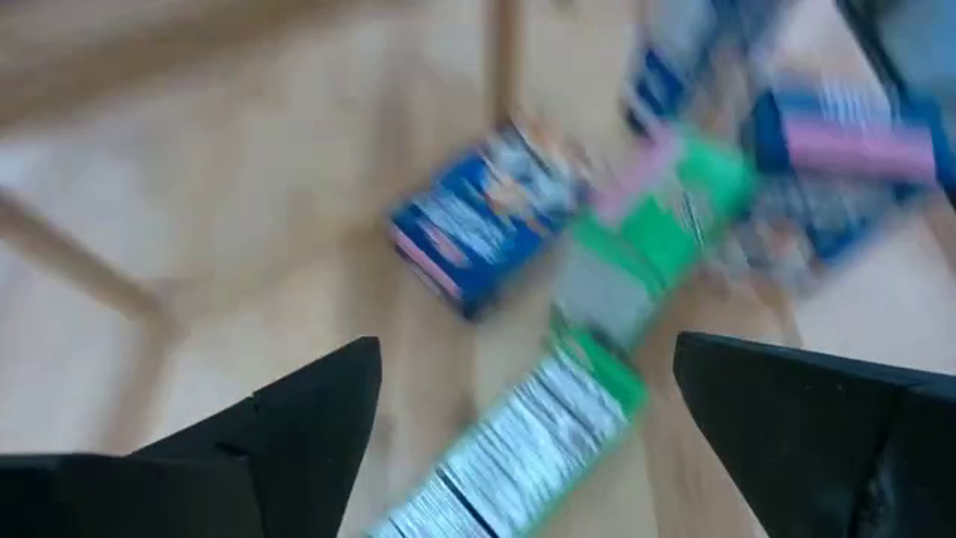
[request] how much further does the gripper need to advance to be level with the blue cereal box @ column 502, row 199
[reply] about 19.1 centimeters
